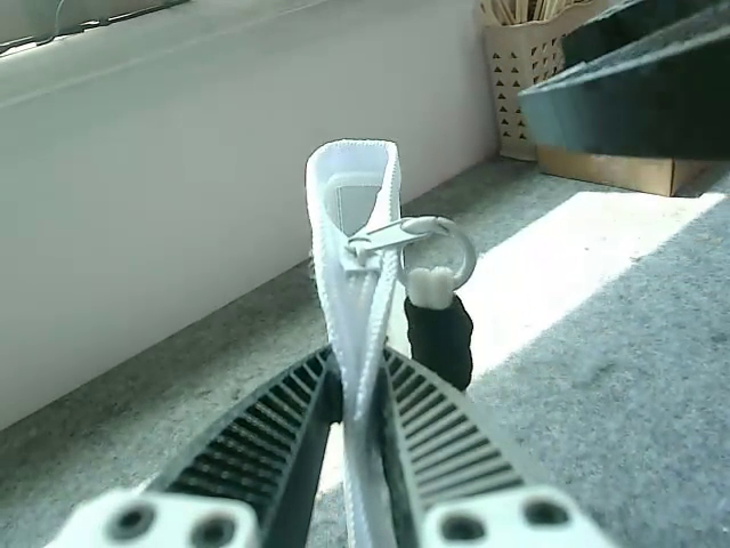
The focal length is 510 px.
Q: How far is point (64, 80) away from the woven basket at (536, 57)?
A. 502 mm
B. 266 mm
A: A
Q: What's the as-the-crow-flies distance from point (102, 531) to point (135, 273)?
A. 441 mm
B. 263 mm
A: A
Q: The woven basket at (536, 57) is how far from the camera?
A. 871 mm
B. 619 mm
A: B
